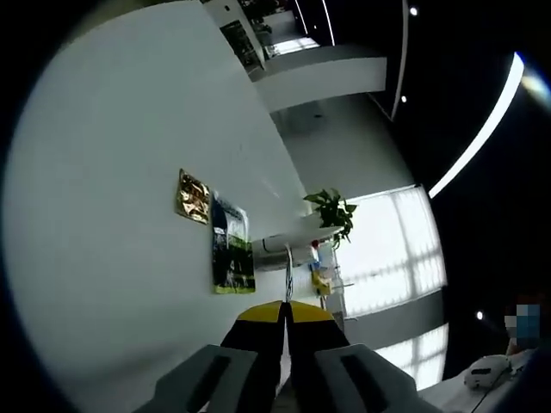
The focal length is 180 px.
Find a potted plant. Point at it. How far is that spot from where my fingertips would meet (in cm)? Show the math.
Where the fingertips would meet: at (279, 288), depth ≈ 12.4 cm
Potted plant: at (333, 210), depth ≈ 117.0 cm
Forward = object depth − fingertip depth = 117.0 − 12.4 = 104.6 cm
Right of the fingertips ≈ 33.3 cm
Down from the fingertips ≈ -10.1 cm
Straight-line distance = √(forward² + right² + down²) = √(104.6² + 33.3² + (-10.1)²) = 110.2 cm
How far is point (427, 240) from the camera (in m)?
2.16
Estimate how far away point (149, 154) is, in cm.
14.7
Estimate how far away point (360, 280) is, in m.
2.33
